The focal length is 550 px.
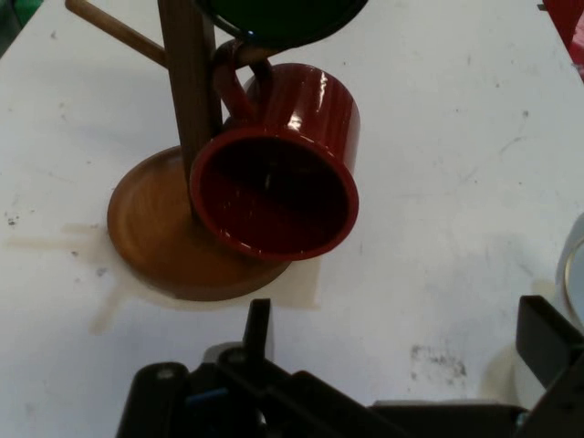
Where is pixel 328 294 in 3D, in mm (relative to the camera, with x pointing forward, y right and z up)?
(382, 25, -53)

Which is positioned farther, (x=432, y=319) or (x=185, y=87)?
(x=432, y=319)

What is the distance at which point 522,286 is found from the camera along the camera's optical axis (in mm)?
389

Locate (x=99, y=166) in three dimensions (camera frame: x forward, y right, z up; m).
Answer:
(0.469, -0.163, 0.044)

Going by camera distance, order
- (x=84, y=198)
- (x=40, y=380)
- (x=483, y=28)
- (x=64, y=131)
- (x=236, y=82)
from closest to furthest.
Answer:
(x=236, y=82) < (x=40, y=380) < (x=84, y=198) < (x=64, y=131) < (x=483, y=28)

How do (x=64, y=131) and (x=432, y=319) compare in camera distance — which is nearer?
(x=432, y=319)

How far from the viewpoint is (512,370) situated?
0.344m

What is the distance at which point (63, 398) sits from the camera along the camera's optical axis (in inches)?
12.97

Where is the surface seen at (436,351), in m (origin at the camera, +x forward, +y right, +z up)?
(0.353, 0.092, -0.085)

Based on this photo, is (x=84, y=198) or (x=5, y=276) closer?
(x=5, y=276)

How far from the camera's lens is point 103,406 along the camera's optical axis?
0.326m

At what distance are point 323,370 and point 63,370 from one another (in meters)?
0.159

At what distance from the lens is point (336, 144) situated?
1.018 feet

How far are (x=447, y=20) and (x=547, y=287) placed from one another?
377 mm

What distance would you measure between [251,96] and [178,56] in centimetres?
4.8

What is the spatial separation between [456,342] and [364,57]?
346 mm

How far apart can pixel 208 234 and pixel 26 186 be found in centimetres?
16.6

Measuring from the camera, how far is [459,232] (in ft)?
1.386

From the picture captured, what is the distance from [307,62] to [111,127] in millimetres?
212

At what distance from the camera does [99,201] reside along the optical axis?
44.1 cm

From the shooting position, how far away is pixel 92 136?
1.627 ft

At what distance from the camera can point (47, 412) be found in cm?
32.3

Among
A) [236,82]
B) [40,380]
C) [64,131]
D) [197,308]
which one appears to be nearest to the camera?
[236,82]
